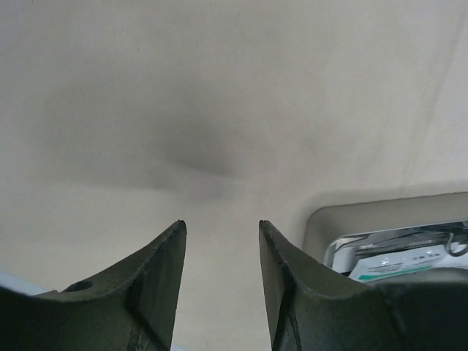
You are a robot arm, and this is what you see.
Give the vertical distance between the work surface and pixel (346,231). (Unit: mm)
19 mm
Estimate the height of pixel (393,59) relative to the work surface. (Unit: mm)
0 mm
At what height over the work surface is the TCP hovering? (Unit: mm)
34 mm
